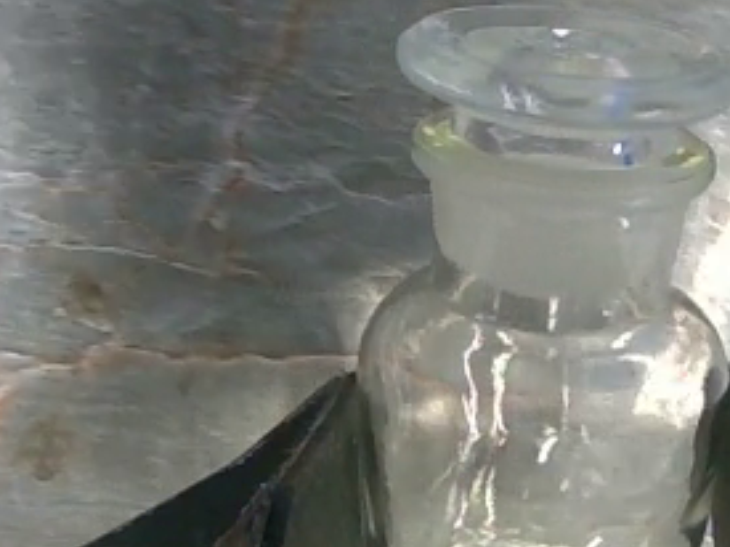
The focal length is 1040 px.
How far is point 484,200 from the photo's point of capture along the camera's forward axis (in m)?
0.113

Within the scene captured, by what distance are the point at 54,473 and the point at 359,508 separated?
0.050m

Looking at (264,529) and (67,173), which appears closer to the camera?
(264,529)

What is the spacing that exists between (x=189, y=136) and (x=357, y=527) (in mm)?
55

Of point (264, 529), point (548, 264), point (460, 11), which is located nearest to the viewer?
point (264, 529)

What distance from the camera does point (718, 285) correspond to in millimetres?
168

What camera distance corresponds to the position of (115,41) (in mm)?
134

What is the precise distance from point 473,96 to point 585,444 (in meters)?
0.042

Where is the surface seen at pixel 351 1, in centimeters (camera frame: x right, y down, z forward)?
(-0.1, -3.5, 13.8)

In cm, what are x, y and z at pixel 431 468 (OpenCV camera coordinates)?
(0.8, 2.3, 12.5)

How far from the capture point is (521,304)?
11.9 centimetres

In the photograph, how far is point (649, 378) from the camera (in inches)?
4.69

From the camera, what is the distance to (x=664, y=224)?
0.377 feet

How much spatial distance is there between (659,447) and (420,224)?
0.050 m

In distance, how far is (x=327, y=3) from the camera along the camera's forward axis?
137 mm

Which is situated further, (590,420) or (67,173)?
(67,173)

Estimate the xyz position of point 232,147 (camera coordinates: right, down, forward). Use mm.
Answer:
(-17, -17, 143)

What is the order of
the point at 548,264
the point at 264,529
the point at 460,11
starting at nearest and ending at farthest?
the point at 264,529 < the point at 548,264 < the point at 460,11

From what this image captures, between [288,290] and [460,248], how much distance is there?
4.0cm

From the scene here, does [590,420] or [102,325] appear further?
[102,325]

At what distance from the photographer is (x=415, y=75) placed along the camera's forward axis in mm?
118

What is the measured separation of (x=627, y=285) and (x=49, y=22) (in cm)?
7.6

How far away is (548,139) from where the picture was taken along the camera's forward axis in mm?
111
